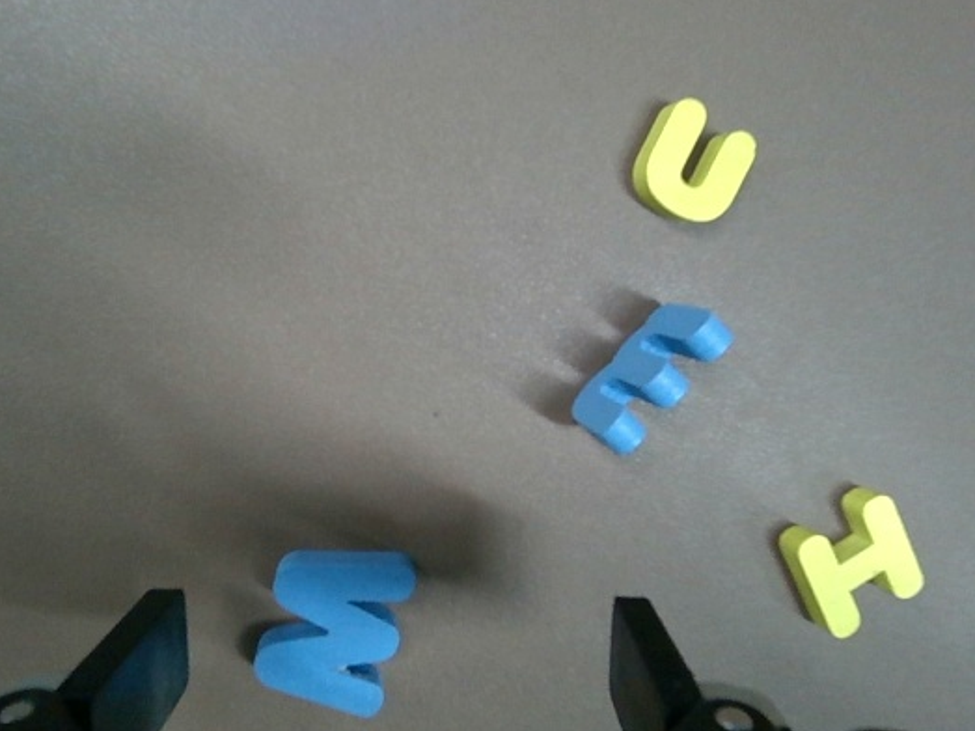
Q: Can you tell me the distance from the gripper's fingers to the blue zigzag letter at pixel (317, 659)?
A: about 2.0 cm
